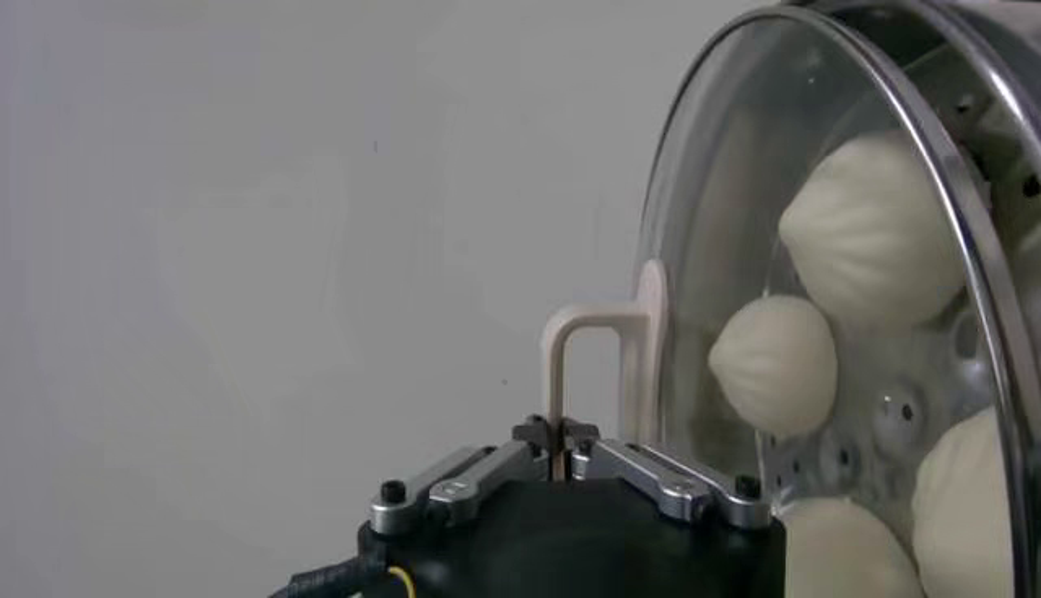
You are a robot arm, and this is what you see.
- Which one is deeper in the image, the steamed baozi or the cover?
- the steamed baozi
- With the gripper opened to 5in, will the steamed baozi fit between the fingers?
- yes
